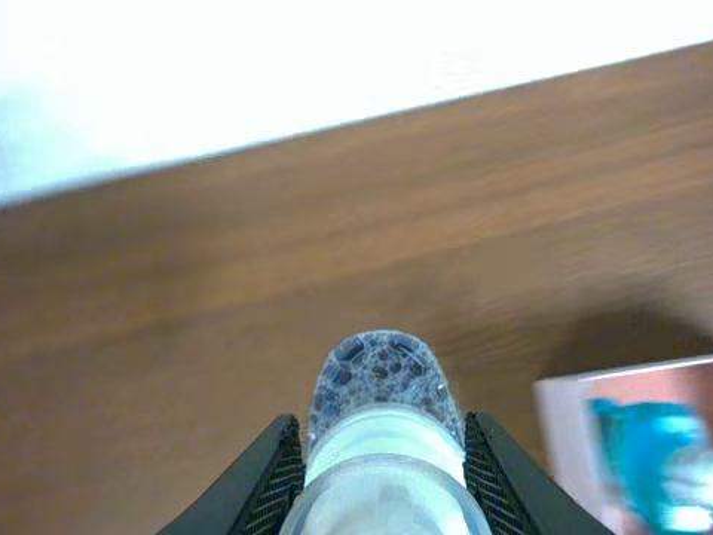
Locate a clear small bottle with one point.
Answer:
[381,424]

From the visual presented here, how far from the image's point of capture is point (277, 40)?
354mm

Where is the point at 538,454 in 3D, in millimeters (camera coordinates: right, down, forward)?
(151, 155, 389)

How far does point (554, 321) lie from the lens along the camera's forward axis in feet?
1.361

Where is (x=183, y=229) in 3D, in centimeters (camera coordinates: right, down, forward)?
(-15.9, -3.5, 45.8)

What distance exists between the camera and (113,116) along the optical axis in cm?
39.4

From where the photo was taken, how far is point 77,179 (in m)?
0.468

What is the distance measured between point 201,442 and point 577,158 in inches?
16.80

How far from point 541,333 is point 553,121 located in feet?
0.695

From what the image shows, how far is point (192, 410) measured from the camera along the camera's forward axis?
0.416 meters

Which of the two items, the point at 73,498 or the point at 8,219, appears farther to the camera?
the point at 8,219

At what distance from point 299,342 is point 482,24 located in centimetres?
30.5

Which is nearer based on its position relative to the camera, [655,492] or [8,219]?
[655,492]

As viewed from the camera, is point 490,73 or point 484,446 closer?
point 484,446

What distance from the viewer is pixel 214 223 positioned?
18.02 inches

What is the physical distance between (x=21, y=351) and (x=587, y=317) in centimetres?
49.8

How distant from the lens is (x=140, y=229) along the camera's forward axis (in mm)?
461

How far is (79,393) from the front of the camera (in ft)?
1.395
